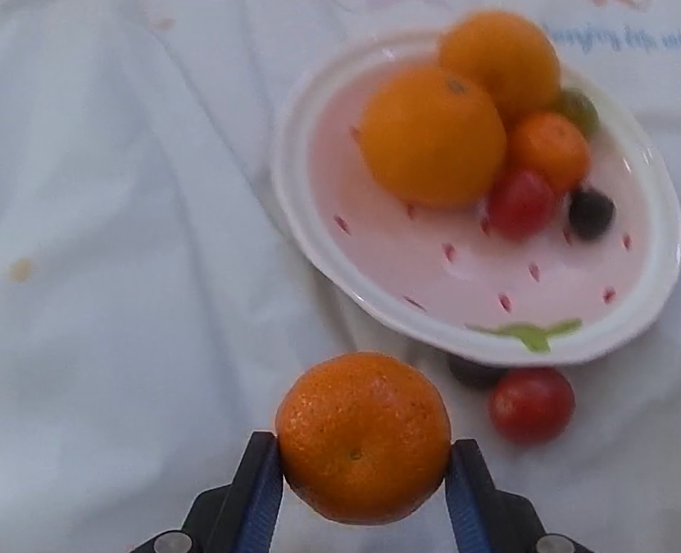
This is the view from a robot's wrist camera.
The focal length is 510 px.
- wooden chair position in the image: not in view
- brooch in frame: 0
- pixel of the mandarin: (364, 447)
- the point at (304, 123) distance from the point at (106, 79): 0.109 metres
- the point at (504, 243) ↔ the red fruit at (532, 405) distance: 0.085 metres
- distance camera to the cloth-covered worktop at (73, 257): 0.184 metres
